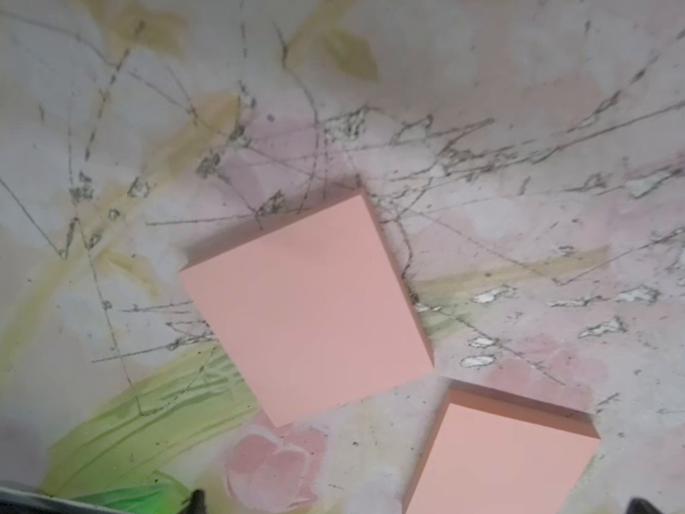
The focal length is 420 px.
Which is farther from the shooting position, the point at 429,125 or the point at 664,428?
the point at 664,428

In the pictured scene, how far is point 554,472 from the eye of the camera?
18.1 cm

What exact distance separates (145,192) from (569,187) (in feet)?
0.518

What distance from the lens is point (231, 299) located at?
0.171 metres

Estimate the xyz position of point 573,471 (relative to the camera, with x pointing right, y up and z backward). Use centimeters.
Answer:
(11.2, -9.8, -18.0)

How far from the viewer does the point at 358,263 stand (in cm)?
15.9

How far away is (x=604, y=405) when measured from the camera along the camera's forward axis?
17.7 centimetres

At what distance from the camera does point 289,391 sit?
0.599ft

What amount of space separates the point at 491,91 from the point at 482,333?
91 millimetres

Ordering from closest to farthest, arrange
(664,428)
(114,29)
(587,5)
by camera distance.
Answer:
(587,5) → (114,29) → (664,428)

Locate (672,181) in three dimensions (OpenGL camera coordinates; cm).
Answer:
(12.5, 2.7, -14.1)

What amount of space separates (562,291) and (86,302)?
0.645ft

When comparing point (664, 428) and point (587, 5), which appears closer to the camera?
point (587, 5)

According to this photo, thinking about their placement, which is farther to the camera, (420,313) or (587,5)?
(420,313)

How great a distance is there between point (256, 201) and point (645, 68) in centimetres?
14.5

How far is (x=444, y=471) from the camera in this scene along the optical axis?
18.8 cm

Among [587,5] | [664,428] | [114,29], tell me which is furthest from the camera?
[664,428]

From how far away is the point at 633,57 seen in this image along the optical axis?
13.0 centimetres

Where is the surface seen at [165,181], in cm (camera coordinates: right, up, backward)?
(-6.2, 2.5, -16.9)

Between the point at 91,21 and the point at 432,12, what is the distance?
4.26 inches

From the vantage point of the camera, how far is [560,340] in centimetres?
16.9

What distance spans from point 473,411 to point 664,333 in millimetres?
91

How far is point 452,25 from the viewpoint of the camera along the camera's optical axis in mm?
137
